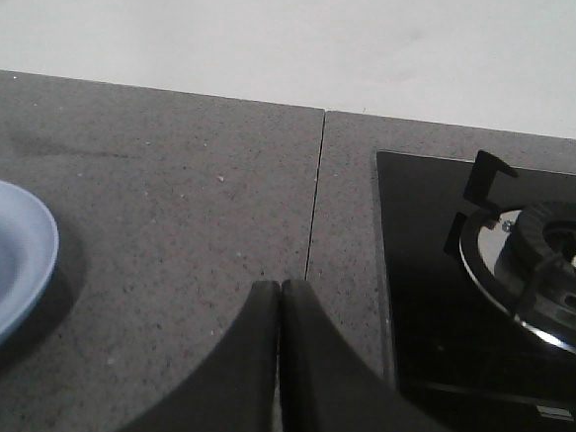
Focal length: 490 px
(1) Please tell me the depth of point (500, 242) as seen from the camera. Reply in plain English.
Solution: Seen from the camera, point (500, 242) lies at a depth of 382 mm.
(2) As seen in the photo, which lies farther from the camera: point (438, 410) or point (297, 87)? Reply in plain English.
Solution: When point (438, 410) and point (297, 87) are compared by camera distance, the farther is point (297, 87).
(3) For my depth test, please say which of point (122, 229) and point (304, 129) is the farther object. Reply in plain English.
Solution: Ranking point (122, 229) and point (304, 129) by depth, the farther comes out as point (304, 129).
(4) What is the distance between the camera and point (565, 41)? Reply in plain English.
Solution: The camera sees point (565, 41) at a depth of 532 mm.
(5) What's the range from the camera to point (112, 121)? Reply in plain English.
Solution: From where the picture was taken, point (112, 121) is about 531 mm away.
